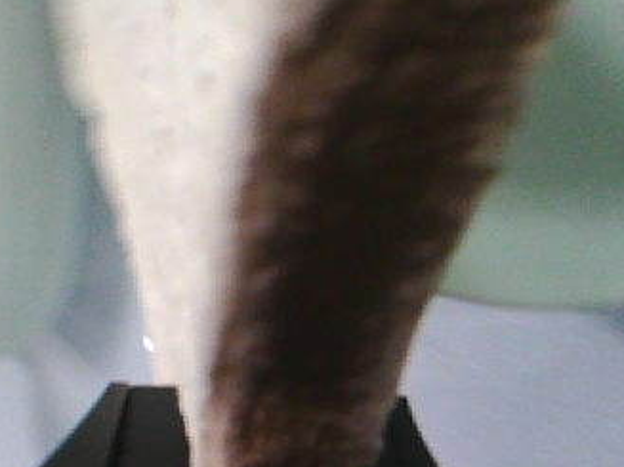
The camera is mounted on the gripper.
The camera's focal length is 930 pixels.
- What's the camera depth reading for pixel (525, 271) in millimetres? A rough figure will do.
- 156 mm
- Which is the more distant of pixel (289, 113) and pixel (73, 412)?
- pixel (73, 412)
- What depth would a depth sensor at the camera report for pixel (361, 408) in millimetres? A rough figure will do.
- 80 mm
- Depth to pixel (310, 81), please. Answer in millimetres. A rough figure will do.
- 61 mm
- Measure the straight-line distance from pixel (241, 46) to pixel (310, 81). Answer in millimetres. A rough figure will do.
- 8 mm
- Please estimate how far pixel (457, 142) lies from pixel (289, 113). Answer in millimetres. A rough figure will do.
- 12 mm
